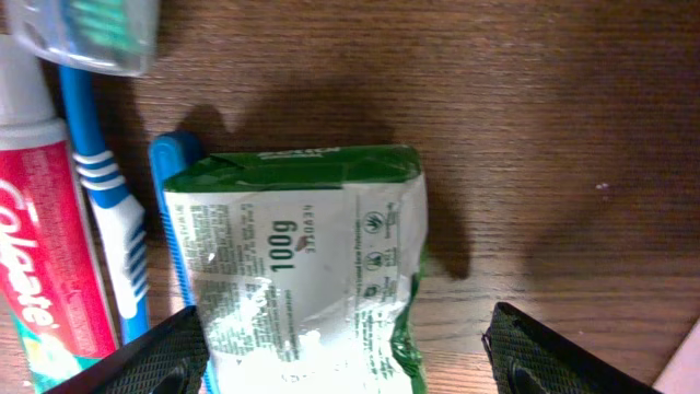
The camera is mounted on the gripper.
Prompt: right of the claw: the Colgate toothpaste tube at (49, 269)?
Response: No

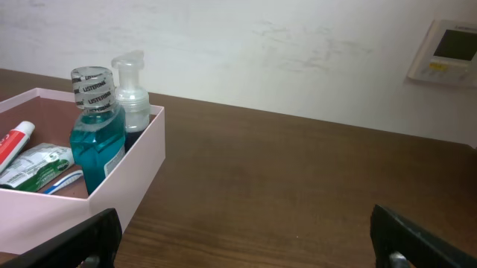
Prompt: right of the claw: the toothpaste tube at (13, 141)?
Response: No

